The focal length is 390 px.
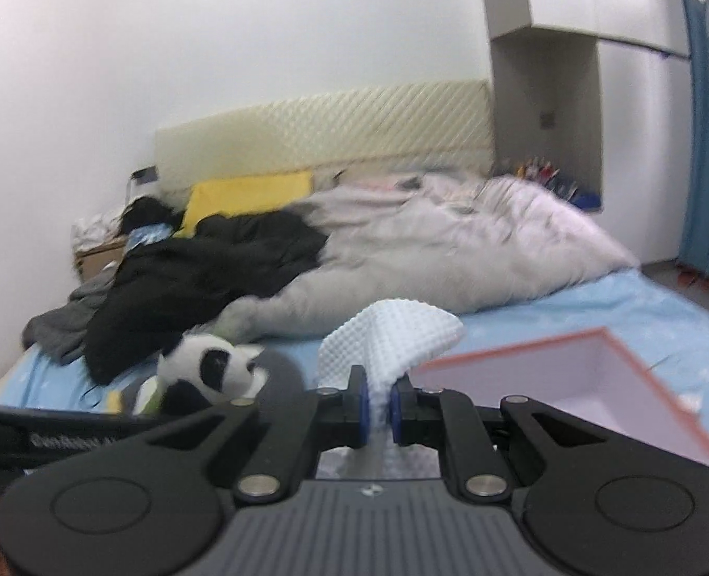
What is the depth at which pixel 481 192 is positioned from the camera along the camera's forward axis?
4.275 ft

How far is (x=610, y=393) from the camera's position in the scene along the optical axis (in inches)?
17.15

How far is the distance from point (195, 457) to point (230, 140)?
6.733ft

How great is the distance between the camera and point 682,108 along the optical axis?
1.363 metres

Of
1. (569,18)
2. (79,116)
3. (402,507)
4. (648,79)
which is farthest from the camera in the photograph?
(79,116)

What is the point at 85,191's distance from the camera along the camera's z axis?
1.742 meters

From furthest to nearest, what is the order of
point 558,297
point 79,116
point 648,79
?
point 79,116
point 648,79
point 558,297

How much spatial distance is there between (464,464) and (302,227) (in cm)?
103.0

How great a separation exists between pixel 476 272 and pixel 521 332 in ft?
0.506

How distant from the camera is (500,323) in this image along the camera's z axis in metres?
0.705

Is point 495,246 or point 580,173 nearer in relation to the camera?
point 495,246

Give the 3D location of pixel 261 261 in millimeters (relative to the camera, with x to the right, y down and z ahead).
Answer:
(-203, -57, 833)

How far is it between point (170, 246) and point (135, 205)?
1341 millimetres

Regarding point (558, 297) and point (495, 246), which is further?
point (495, 246)

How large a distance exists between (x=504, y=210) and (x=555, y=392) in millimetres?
760

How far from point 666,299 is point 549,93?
162.2cm

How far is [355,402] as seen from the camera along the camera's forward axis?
99 mm

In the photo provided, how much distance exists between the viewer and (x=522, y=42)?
1.561 m

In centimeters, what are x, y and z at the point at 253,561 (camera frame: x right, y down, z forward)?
(-1.4, 3.6, 4.1)

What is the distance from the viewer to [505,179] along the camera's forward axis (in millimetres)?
1318

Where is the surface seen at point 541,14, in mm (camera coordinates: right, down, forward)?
(779, -1166, 1200)

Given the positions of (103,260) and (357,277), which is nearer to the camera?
(357,277)

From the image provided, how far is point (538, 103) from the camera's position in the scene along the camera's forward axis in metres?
1.800
